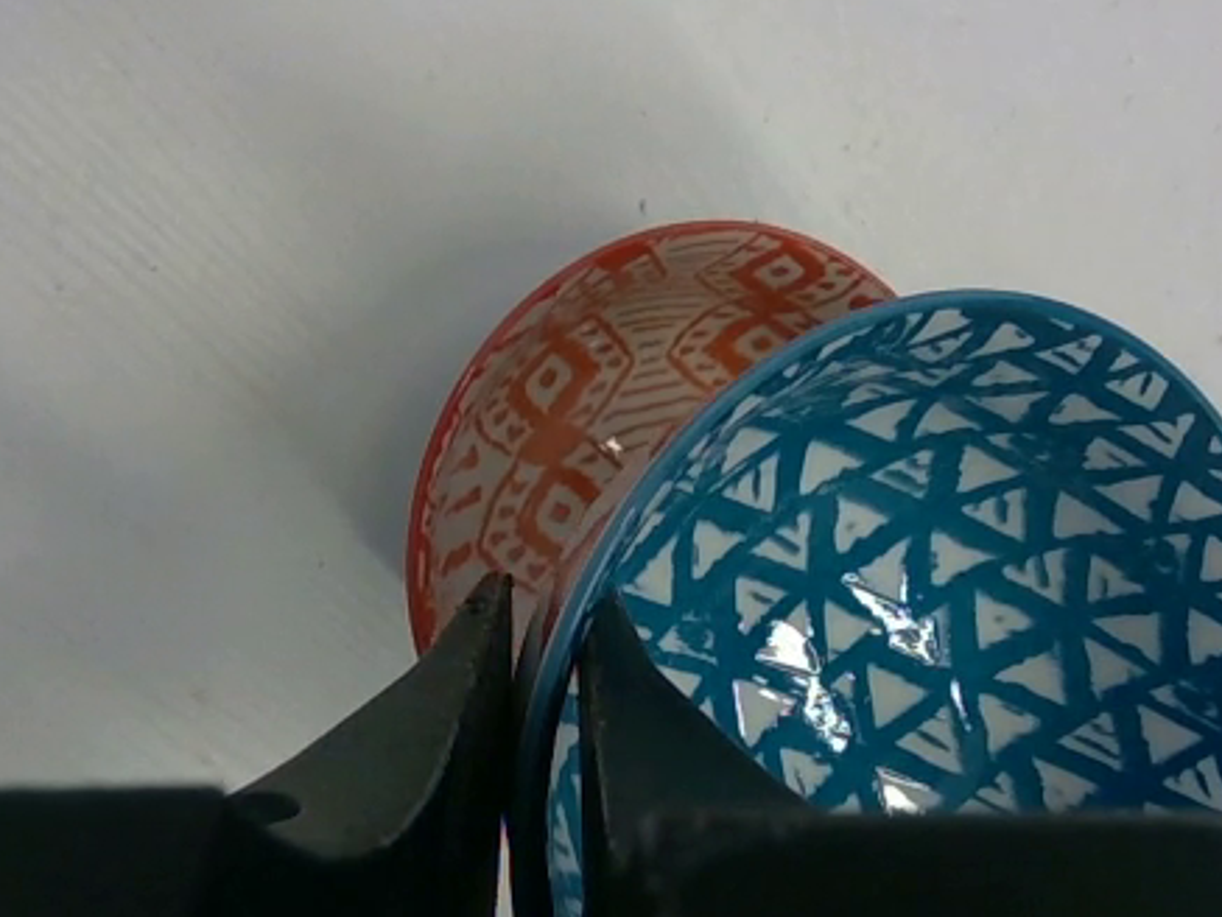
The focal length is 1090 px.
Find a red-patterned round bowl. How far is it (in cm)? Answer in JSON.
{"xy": [555, 420], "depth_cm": 16.5}
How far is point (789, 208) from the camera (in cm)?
26.0
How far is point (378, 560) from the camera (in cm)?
22.6
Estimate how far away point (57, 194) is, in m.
0.199
